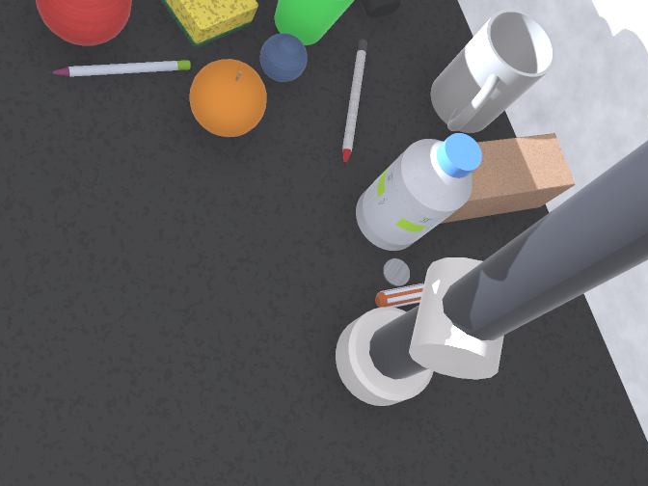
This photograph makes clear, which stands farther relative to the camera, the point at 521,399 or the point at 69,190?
the point at 521,399

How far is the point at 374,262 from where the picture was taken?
2.066ft

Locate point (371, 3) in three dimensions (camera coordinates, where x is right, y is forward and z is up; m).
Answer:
(0.045, 0.703, 0.226)

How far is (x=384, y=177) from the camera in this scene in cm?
59.3

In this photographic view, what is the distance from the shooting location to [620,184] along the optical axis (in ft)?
1.012

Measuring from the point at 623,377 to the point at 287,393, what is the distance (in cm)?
68.7

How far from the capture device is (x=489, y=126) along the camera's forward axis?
0.727 meters

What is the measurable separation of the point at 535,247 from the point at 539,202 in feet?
1.138

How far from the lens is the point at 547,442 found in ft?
2.061

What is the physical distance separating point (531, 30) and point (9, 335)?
1.632 feet

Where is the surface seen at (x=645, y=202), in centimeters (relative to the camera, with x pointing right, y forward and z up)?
(12.6, 29.7, 1.6)

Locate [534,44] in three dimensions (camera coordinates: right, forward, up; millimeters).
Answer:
(187, 668, 176)

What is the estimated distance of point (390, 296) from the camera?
0.607 m

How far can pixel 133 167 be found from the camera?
0.583 metres

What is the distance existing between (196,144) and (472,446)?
33.2 cm

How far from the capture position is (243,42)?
66.0 centimetres

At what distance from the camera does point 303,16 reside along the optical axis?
0.639 metres

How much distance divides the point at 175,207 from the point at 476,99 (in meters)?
0.266

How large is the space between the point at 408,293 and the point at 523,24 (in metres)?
0.261
